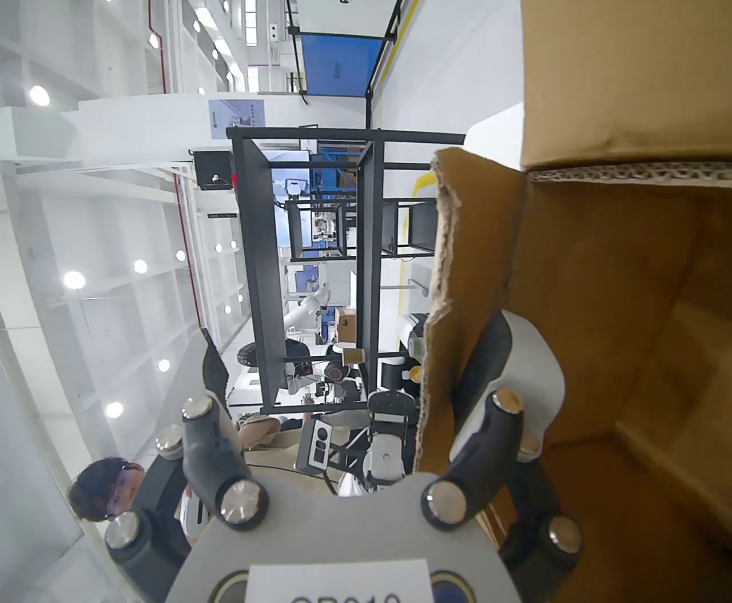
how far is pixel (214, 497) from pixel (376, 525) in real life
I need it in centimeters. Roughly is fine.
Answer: 4
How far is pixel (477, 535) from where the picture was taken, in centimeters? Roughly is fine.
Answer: 6
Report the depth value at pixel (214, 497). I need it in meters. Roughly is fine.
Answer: 0.06
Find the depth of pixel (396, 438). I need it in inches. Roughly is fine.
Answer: 14
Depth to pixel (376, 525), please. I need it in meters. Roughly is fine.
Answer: 0.06
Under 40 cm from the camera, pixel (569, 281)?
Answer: Yep.
